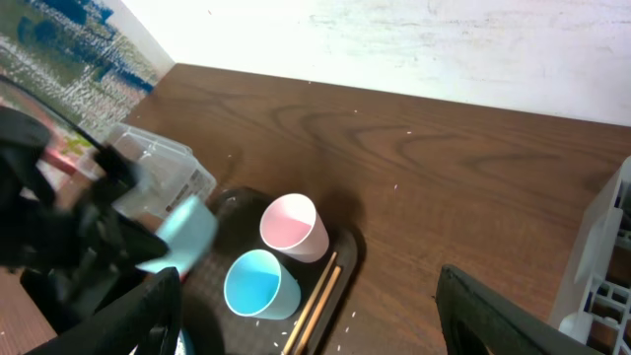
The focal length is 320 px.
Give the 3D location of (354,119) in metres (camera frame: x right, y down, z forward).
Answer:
(0.075, -0.101, 0.575)

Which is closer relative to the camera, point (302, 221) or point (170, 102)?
point (302, 221)

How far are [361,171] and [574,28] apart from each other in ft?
0.997

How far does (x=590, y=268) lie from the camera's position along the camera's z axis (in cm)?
25.2

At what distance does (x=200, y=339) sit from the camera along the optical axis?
452mm

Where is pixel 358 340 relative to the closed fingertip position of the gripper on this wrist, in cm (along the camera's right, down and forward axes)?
(5.5, 16.1, 28.3)

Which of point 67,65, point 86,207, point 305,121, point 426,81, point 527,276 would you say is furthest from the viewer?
point 67,65

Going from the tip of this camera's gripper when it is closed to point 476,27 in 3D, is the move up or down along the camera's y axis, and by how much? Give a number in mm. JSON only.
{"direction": "up", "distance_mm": 219}

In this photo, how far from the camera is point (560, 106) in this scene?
0.419 meters

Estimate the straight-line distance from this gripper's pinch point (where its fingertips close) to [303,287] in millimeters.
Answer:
361

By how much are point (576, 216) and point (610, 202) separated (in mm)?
108

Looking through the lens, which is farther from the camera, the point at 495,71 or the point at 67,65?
the point at 67,65

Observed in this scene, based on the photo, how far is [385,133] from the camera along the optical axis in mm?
530

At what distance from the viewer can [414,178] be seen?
466 millimetres

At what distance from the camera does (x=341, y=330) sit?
391 mm

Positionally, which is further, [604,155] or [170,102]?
[170,102]

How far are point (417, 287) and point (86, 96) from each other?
0.965 metres

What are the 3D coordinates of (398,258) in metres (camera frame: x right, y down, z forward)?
(0.111, 0.107, 0.412)

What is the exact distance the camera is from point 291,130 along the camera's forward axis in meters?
0.625

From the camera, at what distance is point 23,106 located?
2.590 feet

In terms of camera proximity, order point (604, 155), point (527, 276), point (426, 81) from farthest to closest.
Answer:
point (426, 81) > point (604, 155) > point (527, 276)

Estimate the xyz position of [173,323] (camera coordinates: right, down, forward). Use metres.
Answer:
(-0.042, 0.045, 0.096)

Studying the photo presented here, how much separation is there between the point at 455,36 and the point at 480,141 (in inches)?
5.87

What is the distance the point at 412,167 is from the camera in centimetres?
47.7

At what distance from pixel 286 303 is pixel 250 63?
57.7cm

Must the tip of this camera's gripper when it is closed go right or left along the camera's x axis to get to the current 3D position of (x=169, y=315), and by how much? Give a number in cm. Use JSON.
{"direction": "left", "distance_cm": 4.3}

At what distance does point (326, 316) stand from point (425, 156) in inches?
10.51
